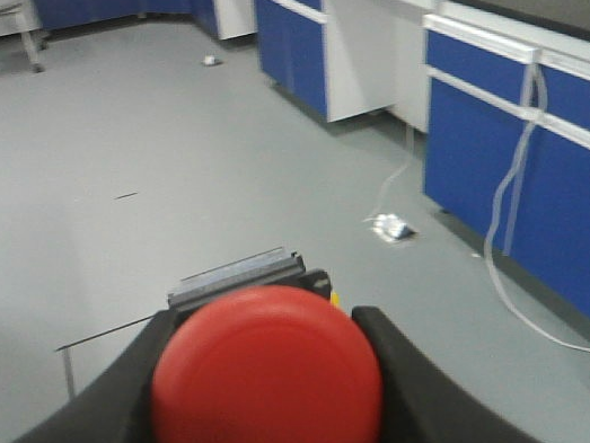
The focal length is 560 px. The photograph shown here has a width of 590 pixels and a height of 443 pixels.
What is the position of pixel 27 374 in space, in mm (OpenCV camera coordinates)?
(-722, 414, 1496)

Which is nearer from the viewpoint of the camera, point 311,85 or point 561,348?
point 561,348

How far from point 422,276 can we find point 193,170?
1099mm

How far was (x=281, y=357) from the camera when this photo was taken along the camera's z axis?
0.09 metres

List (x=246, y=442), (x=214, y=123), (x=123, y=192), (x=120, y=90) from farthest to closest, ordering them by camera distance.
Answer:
(x=120, y=90), (x=214, y=123), (x=123, y=192), (x=246, y=442)

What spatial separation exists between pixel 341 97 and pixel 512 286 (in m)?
1.15

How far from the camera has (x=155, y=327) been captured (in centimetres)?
10.8

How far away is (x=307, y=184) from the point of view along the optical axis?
2202mm

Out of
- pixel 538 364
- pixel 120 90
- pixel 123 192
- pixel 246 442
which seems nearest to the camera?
pixel 246 442

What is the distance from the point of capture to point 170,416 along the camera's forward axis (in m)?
0.09

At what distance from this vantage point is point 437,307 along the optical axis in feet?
5.30

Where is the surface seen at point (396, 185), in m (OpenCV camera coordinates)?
(0.388, -0.139, 2.152)

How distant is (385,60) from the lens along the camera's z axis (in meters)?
2.42

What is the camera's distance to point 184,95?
9.973ft

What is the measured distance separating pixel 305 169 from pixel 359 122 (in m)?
0.49

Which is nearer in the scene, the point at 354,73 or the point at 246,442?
the point at 246,442

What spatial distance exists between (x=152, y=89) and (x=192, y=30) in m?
1.11

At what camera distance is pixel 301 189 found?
7.132 ft

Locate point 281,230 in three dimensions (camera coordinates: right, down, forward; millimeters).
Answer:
(-48, 32, 1963)

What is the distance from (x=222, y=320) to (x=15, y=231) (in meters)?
2.22

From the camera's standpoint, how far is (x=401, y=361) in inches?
3.67

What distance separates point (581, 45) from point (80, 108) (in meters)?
2.54

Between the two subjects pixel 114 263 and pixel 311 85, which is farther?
pixel 311 85
